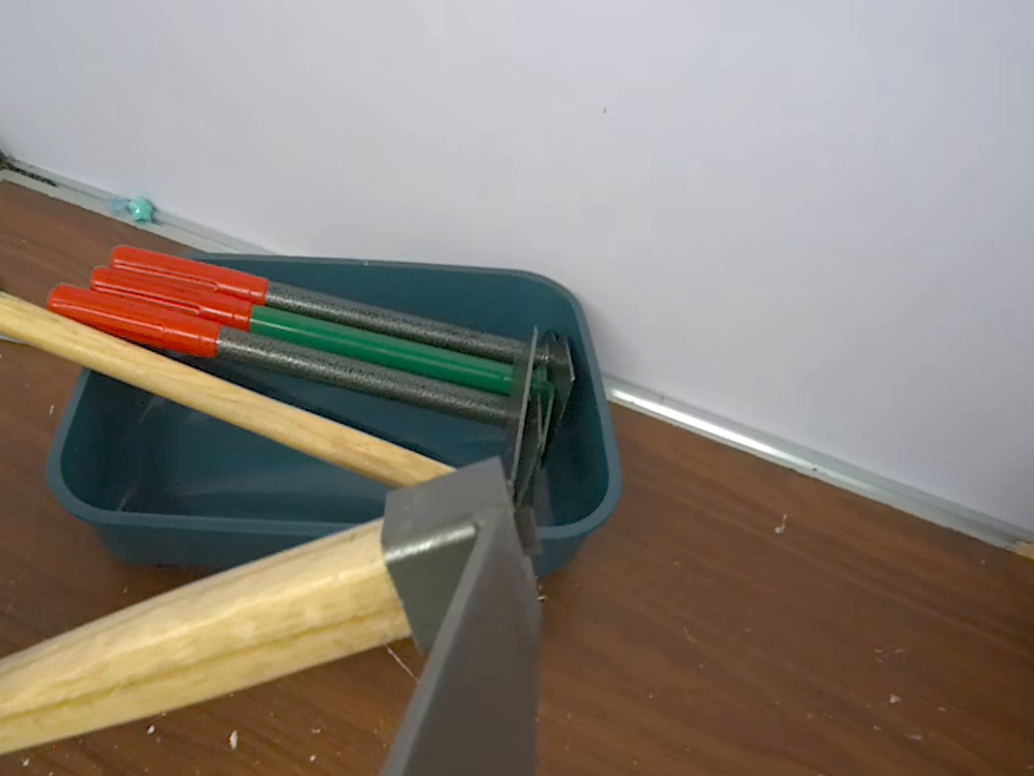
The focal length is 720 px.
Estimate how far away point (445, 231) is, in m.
0.60
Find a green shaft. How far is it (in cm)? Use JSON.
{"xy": [315, 334], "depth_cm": 53.9}
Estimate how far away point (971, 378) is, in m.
0.48
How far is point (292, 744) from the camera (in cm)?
40.9
